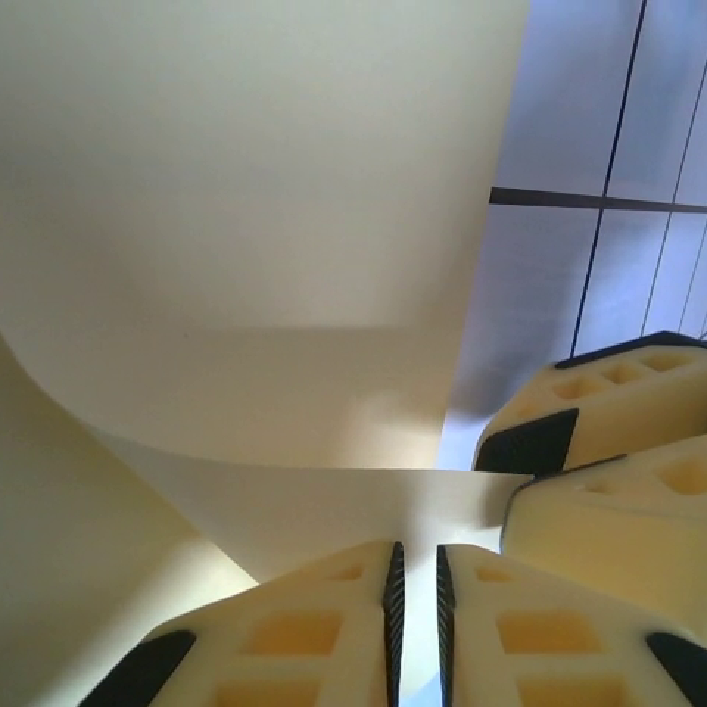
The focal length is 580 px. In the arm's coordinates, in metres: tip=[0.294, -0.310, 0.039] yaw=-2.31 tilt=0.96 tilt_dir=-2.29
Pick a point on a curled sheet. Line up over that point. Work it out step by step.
Curled sheet: pixel (227, 198)
Where the gripper would land: (323, 517)
Gap right in the picture ≈ -0.007 m
Gap up in the picture ≈ 0.058 m
Picture right, in the arm's axes = (cos(yaw), sin(yaw)) = (cos(-2.31), sin(-2.31)) = (-0.674, -0.739)
Picture up, in the arm's axes = (-sin(yaw), cos(yaw)) = (0.739, -0.674)
Move = gap right × picture right + gap up × picture up = -0.007 × (-0.674, -0.739) + 0.058 × (0.739, -0.674) = (0.048, -0.034) m
New position = tip + move = (0.294, -0.310) + (0.048, -0.034) = (0.342, -0.344) m
Length of the move = √(0.048² + (-0.034)²) = 0.059 m
Lined up before moving (within 0.02 m)? 0.059 ≥ 0.02, so no
